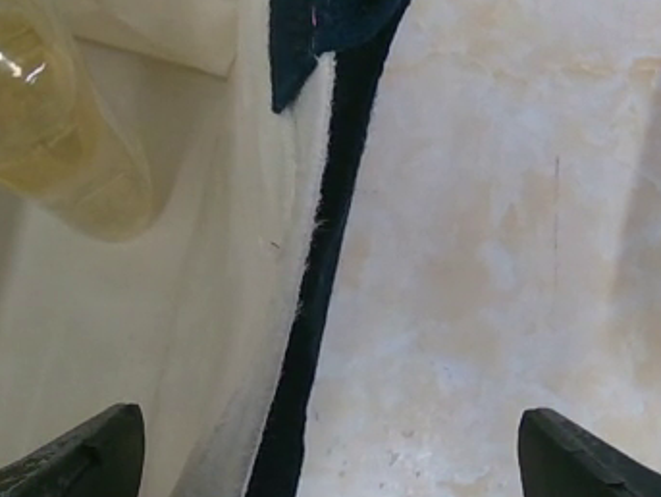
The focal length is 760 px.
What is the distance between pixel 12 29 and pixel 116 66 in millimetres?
160

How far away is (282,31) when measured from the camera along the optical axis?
0.394 ft

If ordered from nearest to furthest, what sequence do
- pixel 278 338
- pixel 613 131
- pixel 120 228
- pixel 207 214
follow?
1. pixel 278 338
2. pixel 120 228
3. pixel 207 214
4. pixel 613 131

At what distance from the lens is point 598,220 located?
1.223ft

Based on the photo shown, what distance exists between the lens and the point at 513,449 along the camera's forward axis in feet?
1.162

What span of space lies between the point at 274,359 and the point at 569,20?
33.2 centimetres

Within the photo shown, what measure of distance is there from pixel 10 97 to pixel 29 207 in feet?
0.490

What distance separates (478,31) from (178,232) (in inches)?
6.95

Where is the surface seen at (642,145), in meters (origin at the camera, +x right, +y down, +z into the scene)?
(0.157, -0.052, 0.380)

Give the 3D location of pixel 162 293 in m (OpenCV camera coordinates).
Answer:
(-0.076, 0.021, 0.347)

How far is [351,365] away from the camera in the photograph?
13.89 inches

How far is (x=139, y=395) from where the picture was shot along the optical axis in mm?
339

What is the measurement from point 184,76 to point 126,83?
27 millimetres

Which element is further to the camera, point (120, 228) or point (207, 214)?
point (207, 214)

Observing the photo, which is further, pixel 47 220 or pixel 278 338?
pixel 47 220

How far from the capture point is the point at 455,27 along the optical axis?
14.92 inches

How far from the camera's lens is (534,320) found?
1.192ft

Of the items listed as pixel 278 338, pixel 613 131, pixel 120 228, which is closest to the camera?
pixel 278 338

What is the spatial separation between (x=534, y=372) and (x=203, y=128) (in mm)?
196

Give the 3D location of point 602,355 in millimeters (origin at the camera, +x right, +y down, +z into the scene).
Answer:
(134, 53, 364)

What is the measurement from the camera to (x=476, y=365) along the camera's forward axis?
35.8cm

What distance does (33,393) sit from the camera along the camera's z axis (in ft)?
1.103
